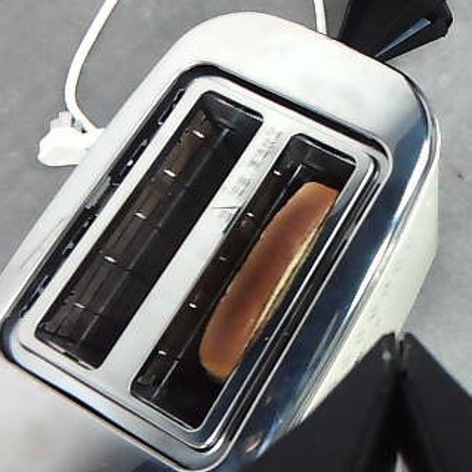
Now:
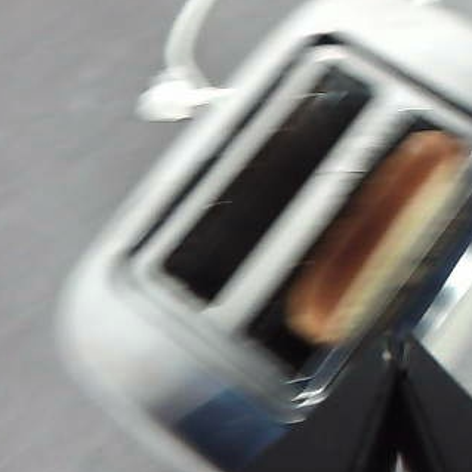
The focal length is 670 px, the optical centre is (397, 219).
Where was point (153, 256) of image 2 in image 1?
[43, 316]
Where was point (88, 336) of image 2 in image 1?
out of view
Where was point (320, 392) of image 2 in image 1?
[224, 438]
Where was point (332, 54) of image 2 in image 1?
[210, 86]
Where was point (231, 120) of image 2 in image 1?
[111, 166]
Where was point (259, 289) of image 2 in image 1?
[156, 335]
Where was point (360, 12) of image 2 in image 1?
[235, 42]
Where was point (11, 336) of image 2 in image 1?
out of view
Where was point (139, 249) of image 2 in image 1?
[29, 310]
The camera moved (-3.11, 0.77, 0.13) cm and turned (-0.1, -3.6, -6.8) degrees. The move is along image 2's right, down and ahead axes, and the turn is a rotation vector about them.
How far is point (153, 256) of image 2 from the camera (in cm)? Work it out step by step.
In image 1: (43, 316)
Lens distortion: small
Without the rotation = (43, 316) rotated by (0.1, 3.6, 6.8) degrees = (87, 273)
Parallax in x = 87 − 153 = -66 px
Pixels from centre = 87 − 397 = -310 px
Depth = (focal length × move right − pixels from centre × move ahead) / parallax = (670 × (-3.11) − (-310) × 0.13) / (-66) = (-2083.7 − (-40.3)) / (-66) = -2043.4 / (-66) = 31.0 cm
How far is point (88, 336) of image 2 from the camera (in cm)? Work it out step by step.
In image 1: out of view, so can't triangulate
Depth ≈ 30.0 cm
